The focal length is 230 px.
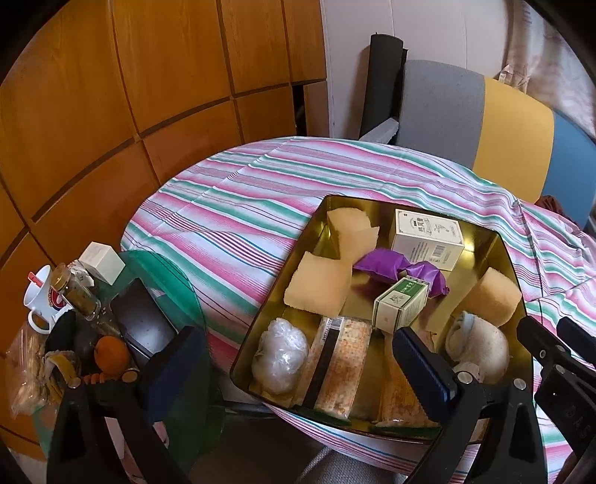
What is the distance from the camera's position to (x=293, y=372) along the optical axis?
17.9cm

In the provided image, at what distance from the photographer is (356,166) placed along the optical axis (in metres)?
0.478

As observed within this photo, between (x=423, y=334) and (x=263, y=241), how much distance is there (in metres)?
0.243

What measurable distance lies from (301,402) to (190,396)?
123 mm

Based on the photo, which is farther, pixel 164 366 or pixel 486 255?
pixel 486 255

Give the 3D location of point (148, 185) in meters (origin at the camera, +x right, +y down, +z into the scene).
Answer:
(-0.432, -0.220, 0.539)

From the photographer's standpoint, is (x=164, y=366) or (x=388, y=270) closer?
(x=164, y=366)

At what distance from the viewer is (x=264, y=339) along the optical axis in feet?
0.622

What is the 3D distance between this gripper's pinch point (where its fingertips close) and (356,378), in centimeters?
9.0

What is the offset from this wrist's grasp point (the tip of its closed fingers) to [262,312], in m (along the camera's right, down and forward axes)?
(-0.029, 0.011, 0.065)

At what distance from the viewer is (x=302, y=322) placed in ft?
0.780

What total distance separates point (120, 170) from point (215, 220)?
0.372 meters

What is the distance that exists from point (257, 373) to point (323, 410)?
0.209 feet

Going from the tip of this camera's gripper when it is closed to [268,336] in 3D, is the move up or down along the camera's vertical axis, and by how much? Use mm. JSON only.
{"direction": "down", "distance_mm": 31}

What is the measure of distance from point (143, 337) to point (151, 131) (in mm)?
562

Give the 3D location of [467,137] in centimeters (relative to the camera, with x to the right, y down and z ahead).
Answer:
(72.4, -52.0, 65.5)

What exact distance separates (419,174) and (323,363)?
46.2cm

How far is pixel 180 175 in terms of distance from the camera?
0.568 m

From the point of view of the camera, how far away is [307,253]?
0.257m

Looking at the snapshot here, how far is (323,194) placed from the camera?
0.394 meters

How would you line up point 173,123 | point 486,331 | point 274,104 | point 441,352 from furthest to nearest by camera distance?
point 274,104, point 173,123, point 441,352, point 486,331

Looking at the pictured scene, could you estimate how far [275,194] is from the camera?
41.9cm

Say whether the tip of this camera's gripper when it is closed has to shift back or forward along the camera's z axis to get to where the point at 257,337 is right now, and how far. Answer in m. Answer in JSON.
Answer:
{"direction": "forward", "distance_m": 0.059}

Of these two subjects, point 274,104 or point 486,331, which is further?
point 274,104

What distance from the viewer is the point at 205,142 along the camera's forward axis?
656 mm

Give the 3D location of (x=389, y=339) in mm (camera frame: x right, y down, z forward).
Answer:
(86, 73, 189)

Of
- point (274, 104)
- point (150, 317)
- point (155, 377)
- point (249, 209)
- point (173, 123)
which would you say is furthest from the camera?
point (274, 104)
